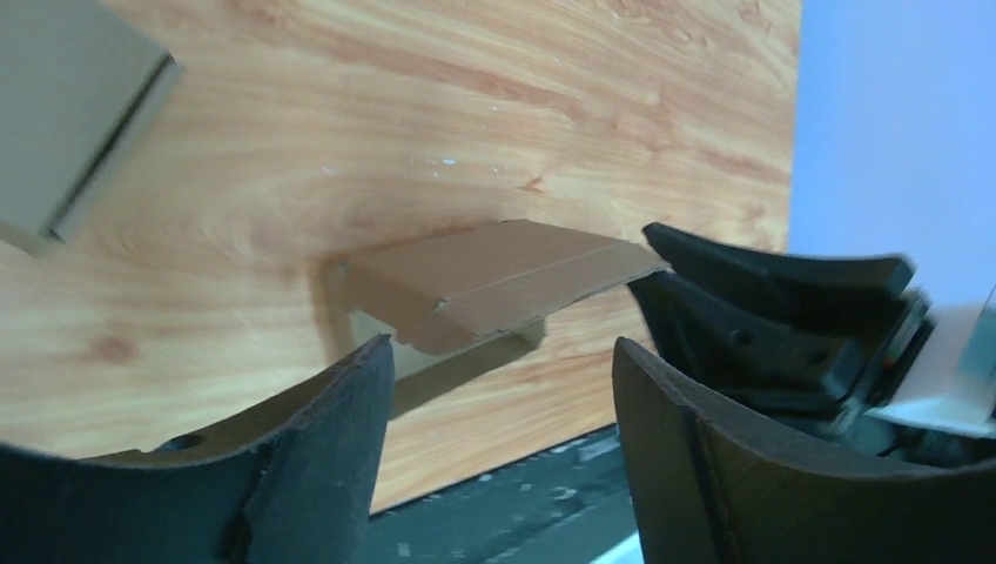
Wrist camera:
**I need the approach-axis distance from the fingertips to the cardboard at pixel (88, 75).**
About 91 millimeters

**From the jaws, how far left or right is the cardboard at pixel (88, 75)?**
149 millimeters to the left

